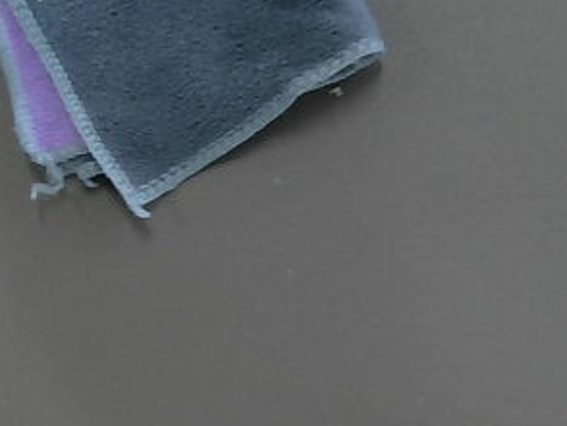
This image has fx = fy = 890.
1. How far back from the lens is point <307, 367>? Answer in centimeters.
30
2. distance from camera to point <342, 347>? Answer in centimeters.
30
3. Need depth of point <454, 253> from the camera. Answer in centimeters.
30
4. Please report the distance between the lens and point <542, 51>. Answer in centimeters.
30
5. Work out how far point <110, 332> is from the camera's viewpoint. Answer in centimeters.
32
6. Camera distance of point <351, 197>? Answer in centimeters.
31
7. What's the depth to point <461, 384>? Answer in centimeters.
29
